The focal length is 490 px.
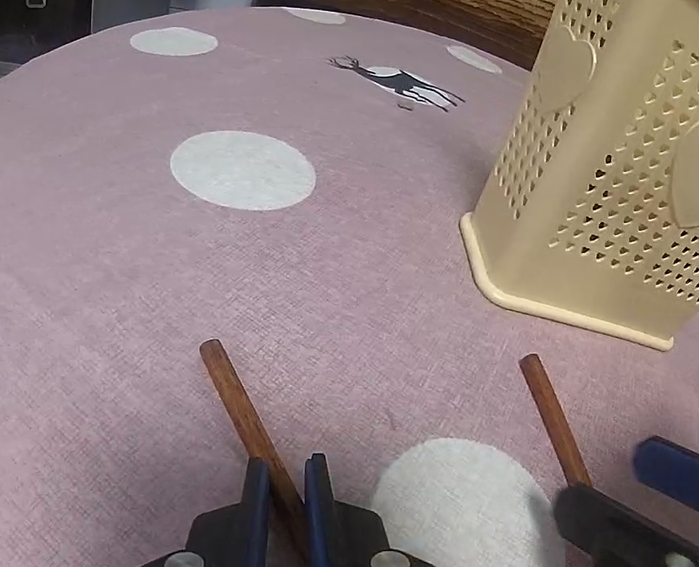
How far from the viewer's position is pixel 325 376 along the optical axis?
0.155 m

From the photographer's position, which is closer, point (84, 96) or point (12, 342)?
point (12, 342)

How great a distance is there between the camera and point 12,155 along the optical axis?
0.633 feet

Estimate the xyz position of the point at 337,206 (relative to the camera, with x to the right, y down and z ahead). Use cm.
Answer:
(-0.5, -3.5, 22.2)

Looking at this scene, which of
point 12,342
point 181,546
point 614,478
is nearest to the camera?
point 181,546

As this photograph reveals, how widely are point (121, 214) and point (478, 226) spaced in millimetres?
159

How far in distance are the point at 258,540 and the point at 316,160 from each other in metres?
0.200

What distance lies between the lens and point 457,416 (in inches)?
6.23

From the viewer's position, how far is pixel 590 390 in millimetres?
187

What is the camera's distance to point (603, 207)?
170 millimetres

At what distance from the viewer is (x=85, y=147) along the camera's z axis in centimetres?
20.9

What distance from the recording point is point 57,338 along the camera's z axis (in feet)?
0.443

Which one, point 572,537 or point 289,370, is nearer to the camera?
point 572,537

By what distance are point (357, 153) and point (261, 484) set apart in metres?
0.201

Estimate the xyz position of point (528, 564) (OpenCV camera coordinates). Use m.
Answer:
(0.058, 0.083, 0.126)

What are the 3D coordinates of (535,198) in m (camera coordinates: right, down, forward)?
(0.071, -0.034, 0.177)

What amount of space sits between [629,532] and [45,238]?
0.713ft

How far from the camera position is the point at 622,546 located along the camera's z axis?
98 millimetres

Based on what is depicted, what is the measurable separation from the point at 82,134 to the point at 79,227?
0.256 ft

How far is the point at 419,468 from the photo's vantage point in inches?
5.53

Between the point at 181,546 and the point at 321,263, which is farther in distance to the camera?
the point at 321,263

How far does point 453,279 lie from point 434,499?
101mm

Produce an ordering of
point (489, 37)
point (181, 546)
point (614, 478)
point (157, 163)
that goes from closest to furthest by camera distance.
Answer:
point (181, 546) < point (614, 478) < point (157, 163) < point (489, 37)
